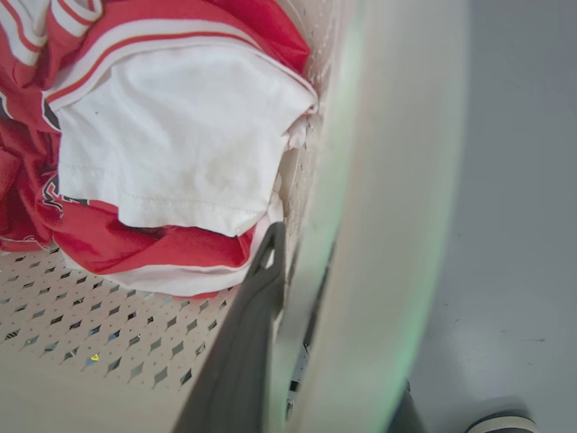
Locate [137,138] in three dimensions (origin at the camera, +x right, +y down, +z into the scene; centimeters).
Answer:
(-8.0, -4.1, 15.7)

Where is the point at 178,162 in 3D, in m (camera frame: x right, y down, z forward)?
(-0.059, -0.029, 0.159)

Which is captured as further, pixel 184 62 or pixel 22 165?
pixel 22 165

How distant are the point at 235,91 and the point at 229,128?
0.061ft

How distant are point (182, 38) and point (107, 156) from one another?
78mm

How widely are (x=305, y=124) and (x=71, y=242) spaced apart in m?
0.179

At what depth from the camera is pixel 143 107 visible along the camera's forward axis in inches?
5.87

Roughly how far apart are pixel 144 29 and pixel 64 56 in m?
0.050

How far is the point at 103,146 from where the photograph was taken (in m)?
0.166

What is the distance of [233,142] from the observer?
156 millimetres

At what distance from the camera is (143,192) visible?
16.4 centimetres

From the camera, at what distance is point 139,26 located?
139 mm

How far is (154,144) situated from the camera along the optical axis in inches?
6.13

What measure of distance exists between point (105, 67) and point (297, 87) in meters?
0.096

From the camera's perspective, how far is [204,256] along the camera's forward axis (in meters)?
0.189

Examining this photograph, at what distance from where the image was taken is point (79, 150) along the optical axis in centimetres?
16.8

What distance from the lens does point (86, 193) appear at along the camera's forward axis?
0.174m

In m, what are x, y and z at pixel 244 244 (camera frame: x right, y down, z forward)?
(-0.028, 0.018, 0.189)

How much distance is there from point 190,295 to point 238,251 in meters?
0.052

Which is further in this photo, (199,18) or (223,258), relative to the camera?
(223,258)

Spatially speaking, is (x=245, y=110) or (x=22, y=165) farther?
(x=22, y=165)
